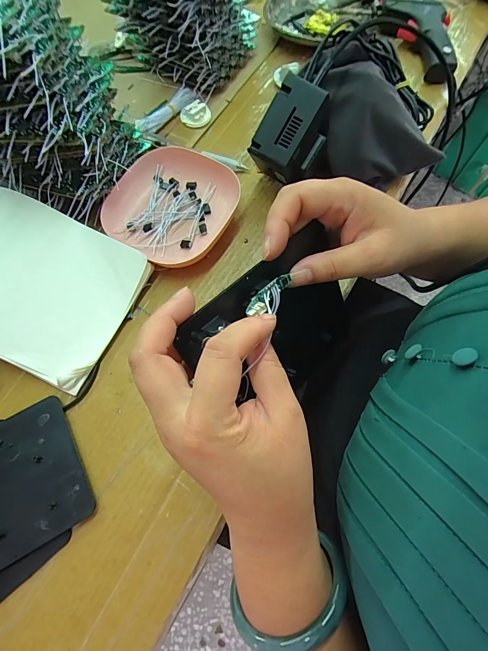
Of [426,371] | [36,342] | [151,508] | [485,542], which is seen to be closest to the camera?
[485,542]

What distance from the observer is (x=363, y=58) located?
36.1cm

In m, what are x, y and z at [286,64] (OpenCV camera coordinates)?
(0.059, -0.369, 0.463)

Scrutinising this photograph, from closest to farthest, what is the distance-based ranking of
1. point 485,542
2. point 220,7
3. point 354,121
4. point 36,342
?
1. point 485,542
2. point 36,342
3. point 354,121
4. point 220,7

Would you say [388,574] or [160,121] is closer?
[388,574]

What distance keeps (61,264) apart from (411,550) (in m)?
0.350

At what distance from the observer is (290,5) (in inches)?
20.15

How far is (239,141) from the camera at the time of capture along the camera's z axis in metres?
0.428

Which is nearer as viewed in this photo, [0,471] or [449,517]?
[449,517]

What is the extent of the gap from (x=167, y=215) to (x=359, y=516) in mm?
333

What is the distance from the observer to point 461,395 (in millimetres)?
170

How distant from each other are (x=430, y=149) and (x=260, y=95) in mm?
245

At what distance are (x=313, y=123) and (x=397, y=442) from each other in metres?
0.296

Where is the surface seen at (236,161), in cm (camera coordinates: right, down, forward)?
(-0.9, -20.0, 40.0)

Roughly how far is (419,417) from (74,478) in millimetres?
271

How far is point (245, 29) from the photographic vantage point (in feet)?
1.468

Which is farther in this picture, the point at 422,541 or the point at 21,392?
the point at 21,392

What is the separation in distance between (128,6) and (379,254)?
1.386 feet

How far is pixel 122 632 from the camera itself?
241 mm

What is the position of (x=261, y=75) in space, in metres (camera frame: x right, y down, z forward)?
(0.026, -0.359, 0.470)

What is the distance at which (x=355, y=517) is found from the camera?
174 millimetres

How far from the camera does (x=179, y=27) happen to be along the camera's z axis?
0.376 m

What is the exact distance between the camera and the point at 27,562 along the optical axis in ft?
0.850
